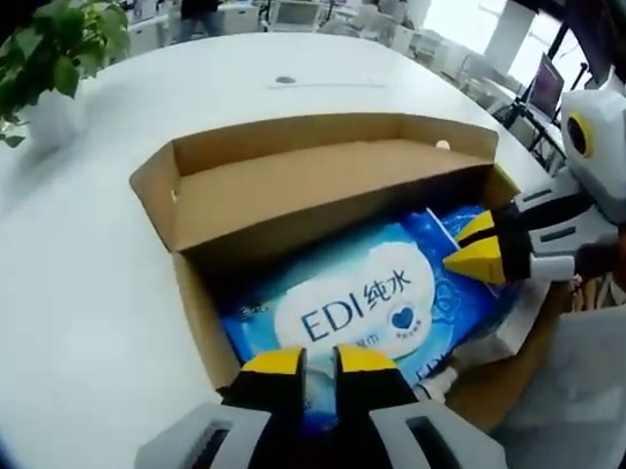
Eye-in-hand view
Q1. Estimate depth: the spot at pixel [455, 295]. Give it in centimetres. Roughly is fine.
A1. 15 cm.

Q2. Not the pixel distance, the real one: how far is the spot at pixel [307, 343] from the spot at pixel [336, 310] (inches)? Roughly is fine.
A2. I get 1 in.

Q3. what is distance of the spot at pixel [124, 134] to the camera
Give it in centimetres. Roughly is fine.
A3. Maybe 27 cm.

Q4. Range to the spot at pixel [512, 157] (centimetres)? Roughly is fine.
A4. That's 44 cm.

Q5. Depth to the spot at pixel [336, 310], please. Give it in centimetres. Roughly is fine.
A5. Looks like 14 cm.

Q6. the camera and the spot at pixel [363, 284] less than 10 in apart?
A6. Yes

